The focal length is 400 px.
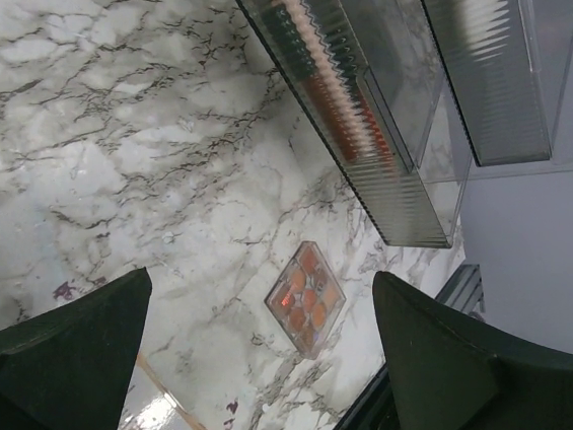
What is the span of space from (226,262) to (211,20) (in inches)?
6.16

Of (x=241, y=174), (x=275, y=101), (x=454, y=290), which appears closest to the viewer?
(x=241, y=174)

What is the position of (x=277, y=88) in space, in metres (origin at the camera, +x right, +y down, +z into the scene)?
(-0.007, -0.096, 0.308)

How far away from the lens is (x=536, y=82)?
24.7 centimetres

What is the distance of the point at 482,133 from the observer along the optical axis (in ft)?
0.968

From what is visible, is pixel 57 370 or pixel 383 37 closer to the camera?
pixel 57 370

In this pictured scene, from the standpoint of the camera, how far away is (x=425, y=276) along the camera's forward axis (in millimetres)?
523

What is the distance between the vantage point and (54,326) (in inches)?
3.52

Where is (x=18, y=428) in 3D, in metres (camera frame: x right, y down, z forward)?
(-0.051, 0.040, 0.072)

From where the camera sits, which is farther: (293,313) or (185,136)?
(293,313)

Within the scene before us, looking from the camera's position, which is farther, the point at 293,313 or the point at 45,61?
the point at 293,313

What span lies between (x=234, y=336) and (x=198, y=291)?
44 millimetres

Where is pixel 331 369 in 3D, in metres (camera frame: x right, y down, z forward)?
(0.039, 0.136, 0.346)

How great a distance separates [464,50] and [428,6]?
0.035 meters

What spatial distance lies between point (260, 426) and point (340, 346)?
4.42 inches

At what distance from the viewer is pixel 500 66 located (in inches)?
9.77

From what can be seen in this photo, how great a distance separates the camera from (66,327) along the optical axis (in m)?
0.089

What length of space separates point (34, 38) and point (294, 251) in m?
0.211

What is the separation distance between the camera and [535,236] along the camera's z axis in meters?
0.621

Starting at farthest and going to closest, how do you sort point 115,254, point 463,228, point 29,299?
point 463,228 → point 115,254 → point 29,299

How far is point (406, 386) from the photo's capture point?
110mm

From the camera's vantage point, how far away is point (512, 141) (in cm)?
29.1

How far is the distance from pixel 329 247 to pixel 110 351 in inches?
10.10
